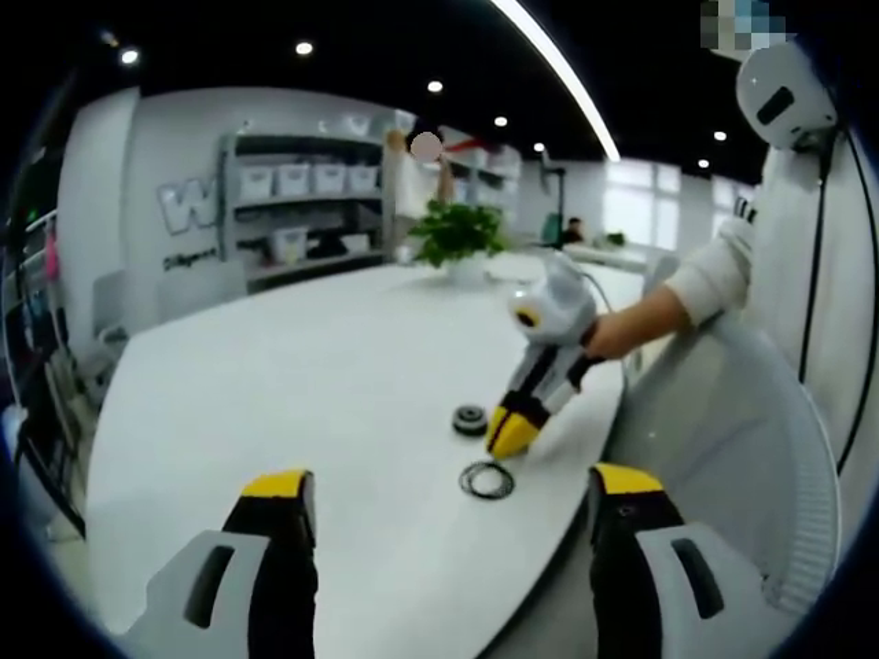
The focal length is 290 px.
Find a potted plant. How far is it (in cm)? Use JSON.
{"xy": [459, 234], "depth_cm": 90.9}
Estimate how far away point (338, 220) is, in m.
2.735
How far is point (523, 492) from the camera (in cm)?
24.5
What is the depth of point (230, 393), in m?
0.371
